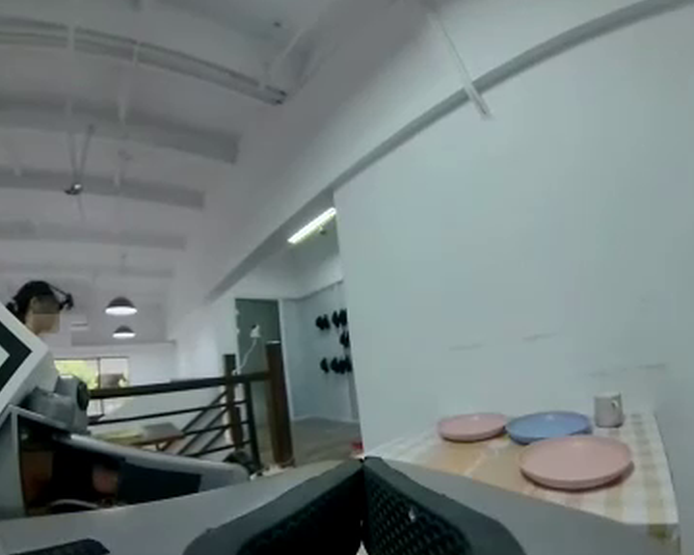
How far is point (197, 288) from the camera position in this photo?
4443 mm

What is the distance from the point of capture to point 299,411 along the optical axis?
5.044 metres

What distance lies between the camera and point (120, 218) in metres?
4.149

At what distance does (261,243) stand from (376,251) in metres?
1.413

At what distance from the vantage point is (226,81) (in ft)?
7.296

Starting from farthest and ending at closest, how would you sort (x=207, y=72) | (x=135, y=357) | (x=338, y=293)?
(x=135, y=357) → (x=338, y=293) → (x=207, y=72)

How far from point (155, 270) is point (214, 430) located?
13.381 ft

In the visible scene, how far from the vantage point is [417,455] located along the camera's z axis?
0.726m

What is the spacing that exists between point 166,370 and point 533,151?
670.4 centimetres

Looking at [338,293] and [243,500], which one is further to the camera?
[338,293]

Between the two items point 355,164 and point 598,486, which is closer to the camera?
point 598,486

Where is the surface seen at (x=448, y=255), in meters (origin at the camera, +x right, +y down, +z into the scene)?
(0.432, -0.101, 1.212)

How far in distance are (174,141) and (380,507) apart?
12.575ft

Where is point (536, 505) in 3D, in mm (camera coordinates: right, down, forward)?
(55, 65, 59)

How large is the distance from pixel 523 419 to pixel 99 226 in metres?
5.999

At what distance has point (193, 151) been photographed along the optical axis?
310.1 centimetres

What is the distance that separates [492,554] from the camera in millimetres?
43

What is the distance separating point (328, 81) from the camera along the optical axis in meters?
2.029

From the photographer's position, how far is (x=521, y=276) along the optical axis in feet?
3.162

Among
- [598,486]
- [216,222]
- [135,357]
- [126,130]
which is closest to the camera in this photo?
[598,486]

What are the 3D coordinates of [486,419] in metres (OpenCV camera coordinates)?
(0.507, 0.504, 0.905)

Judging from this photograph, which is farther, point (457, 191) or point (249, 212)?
point (249, 212)

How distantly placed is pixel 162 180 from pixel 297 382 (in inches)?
158.87
